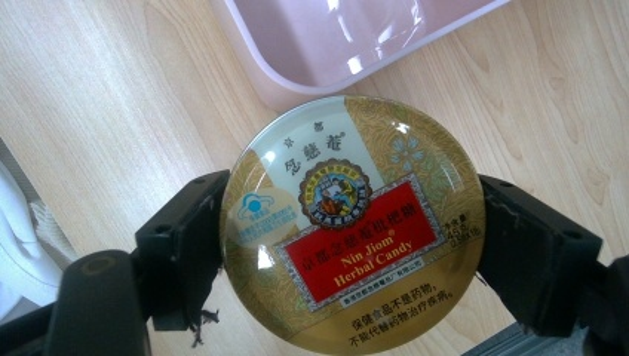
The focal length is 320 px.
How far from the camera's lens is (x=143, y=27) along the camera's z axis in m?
0.221

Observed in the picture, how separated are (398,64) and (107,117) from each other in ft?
0.718

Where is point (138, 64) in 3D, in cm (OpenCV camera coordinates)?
(-12.2, -7.9, 22.4)

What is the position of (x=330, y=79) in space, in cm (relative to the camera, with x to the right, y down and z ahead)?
(1.2, -7.5, 24.6)

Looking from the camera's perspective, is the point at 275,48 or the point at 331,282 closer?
the point at 331,282

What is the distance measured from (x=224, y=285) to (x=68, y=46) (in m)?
0.200

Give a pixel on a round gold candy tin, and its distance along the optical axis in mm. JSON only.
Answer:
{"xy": [353, 223], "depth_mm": 77}

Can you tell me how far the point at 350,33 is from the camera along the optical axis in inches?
9.59

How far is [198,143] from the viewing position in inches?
9.32

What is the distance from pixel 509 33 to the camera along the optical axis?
0.884 ft

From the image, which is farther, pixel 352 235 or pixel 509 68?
pixel 509 68

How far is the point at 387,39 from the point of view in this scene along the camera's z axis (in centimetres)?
24.9

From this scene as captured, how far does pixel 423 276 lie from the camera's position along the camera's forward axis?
8.0 cm

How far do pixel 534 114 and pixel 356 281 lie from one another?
0.286 m

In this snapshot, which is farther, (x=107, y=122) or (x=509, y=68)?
(x=509, y=68)

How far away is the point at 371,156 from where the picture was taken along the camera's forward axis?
75 millimetres

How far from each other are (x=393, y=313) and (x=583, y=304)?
1.53 inches

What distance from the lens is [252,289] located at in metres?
0.079
